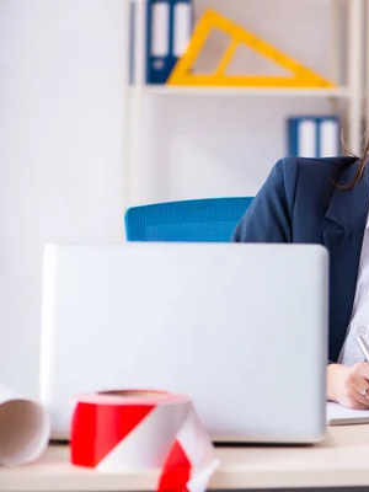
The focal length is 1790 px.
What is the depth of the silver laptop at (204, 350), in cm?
220.6
